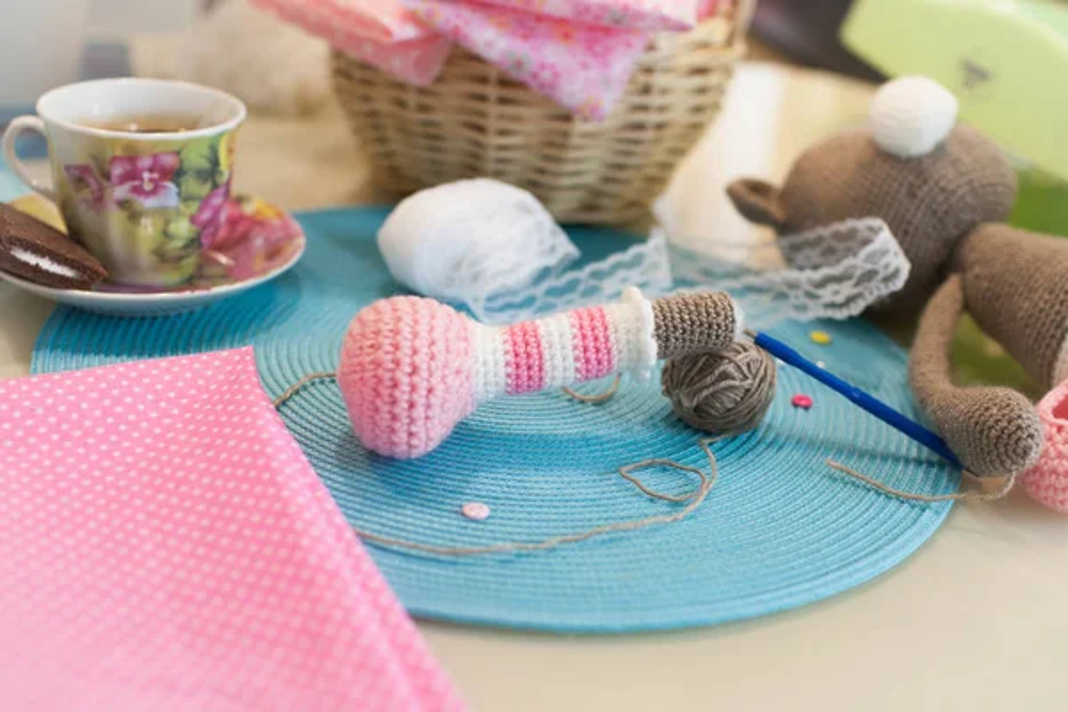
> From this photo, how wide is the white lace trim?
1.5 inches
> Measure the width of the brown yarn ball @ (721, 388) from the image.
1.7 inches
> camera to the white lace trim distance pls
27.8 inches
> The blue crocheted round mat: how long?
13.0 inches
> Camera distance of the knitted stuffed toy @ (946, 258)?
26.5 inches
